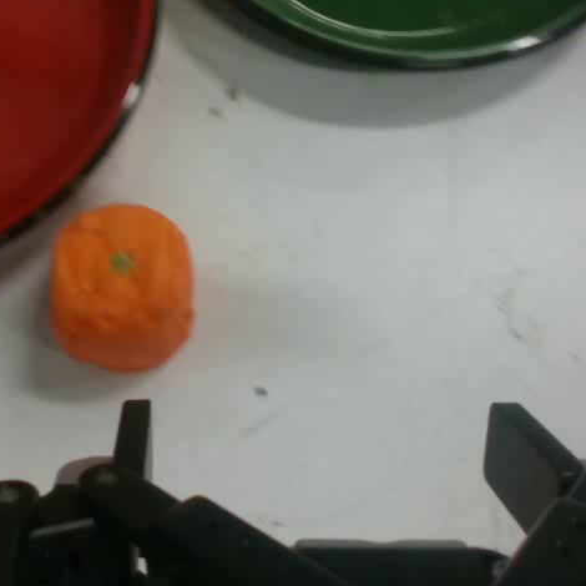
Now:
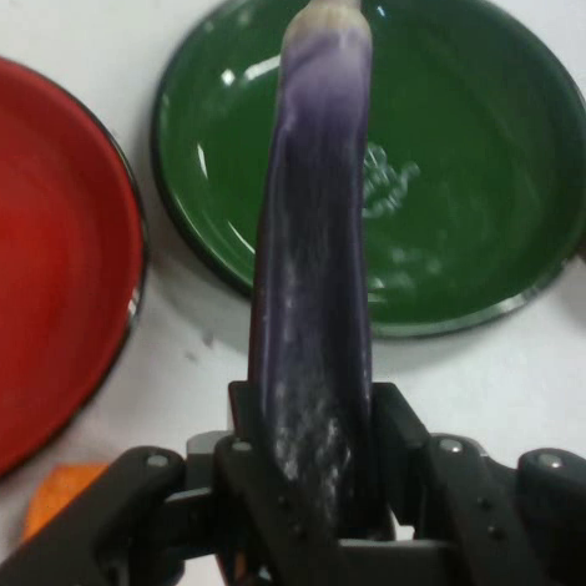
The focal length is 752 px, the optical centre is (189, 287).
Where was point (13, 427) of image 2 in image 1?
[29, 187]
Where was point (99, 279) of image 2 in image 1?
[110, 33]
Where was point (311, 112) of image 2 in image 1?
out of view
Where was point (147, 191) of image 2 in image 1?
out of view
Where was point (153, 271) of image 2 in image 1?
[169, 24]
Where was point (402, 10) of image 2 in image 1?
out of view
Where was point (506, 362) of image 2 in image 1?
[560, 98]
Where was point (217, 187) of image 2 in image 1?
out of view
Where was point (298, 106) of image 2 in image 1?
out of view
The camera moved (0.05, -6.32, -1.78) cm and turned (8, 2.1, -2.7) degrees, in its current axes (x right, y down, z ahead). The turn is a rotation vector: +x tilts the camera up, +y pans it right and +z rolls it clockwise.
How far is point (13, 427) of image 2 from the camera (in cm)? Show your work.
In image 1: (29, 187)
Lens distortion: small
Corrected for the turn = (29, 187) rotated by (-8, -2.1, 2.7) degrees = (4, 284)
Shift in y = 284 - 427 = -143 px
Pixels from centre = 284 - 287 = -3 px
Depth = (focal length × move down - pixels from centre × move ahead) / shift = (752 × (-6.32) - (-3) × (-1.78)) / (-143) = (-4752.64 - 5.34) / (-143) = -4757.98 / (-143) = 33.3 cm
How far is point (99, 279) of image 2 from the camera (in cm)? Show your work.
In image 1: (110, 33)
Lens distortion: small
Corrected for the turn = (110, 33) rotated by (-8, -2.1, 2.7) degrees = (95, 141)
Shift in y = 141 - 279 = -138 px
Pixels from centre = 141 - 287 = -146 px
Depth = (focal length × move down - pixels from centre × move ahead) / shift = (752 × (-6.32) - (-146) × (-1.78)) / (-138) = (-4752.64 - 259.88) / (-138) = -5012.52 / (-138) = 36.3 cm
